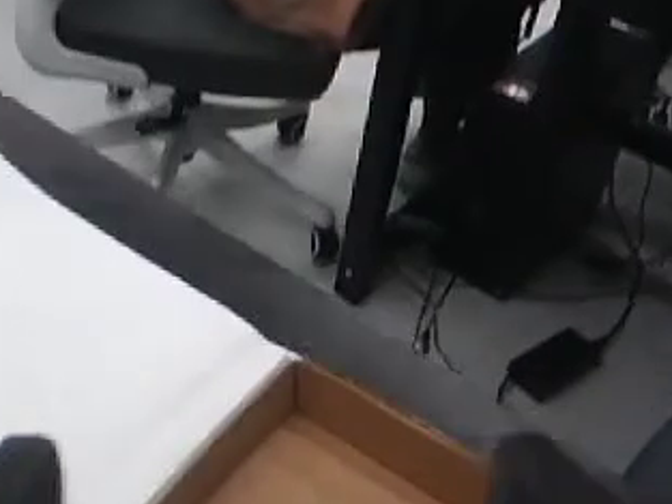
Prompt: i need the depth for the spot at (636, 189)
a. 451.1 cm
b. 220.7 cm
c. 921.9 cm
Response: b

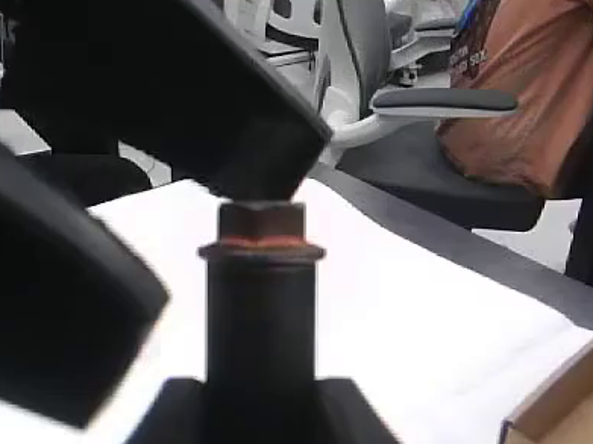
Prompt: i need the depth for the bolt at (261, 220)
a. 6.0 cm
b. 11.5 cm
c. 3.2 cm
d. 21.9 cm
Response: b

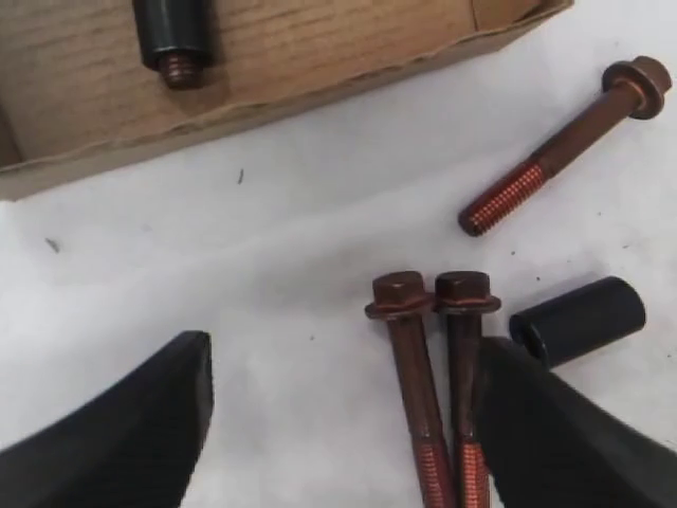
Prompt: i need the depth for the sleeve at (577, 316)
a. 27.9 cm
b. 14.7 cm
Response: b

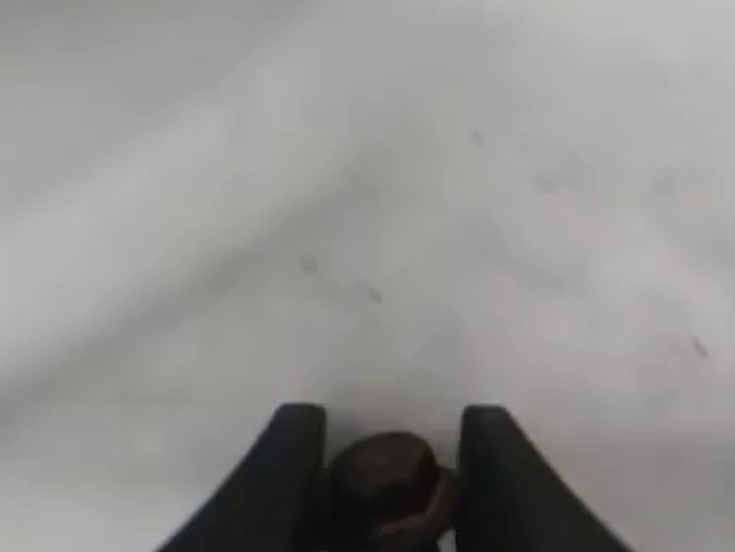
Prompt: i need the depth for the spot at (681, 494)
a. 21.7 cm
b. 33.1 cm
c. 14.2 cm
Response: c

